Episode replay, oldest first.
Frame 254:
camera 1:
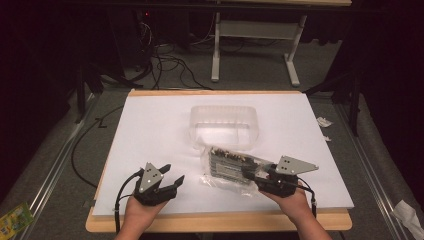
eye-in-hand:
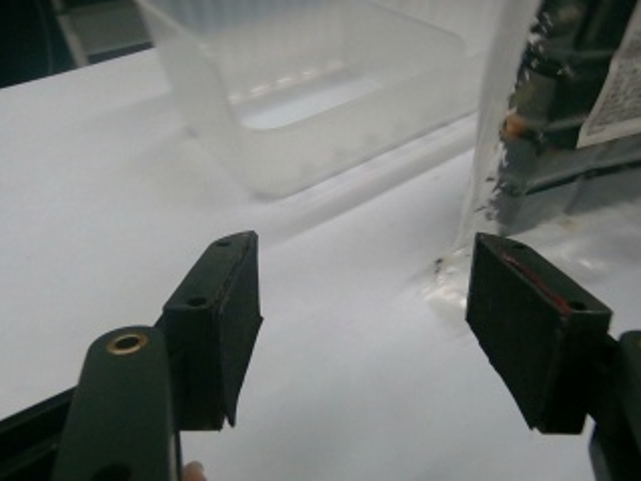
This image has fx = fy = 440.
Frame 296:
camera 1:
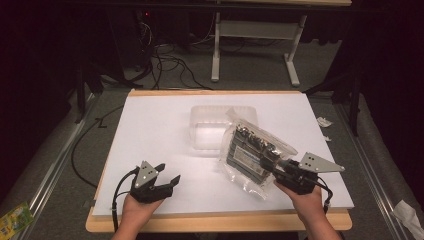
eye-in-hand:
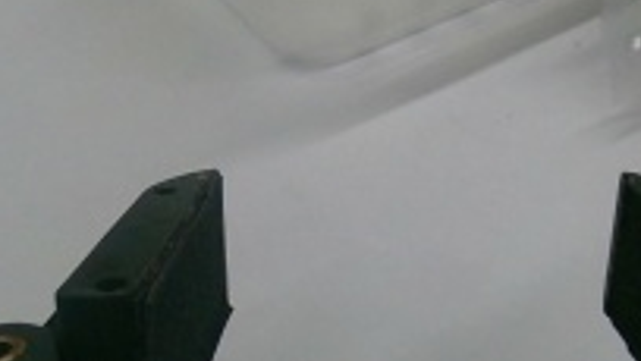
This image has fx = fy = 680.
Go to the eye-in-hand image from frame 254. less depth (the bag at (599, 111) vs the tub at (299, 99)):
The bag.
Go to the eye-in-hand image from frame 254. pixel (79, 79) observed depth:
0.39 m.
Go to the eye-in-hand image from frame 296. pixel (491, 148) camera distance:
0.23 m.
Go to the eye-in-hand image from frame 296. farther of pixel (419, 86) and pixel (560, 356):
Pixel (419, 86).
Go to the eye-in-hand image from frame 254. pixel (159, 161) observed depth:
0.30 m.
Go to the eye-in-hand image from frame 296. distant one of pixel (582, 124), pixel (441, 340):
Pixel (582, 124).
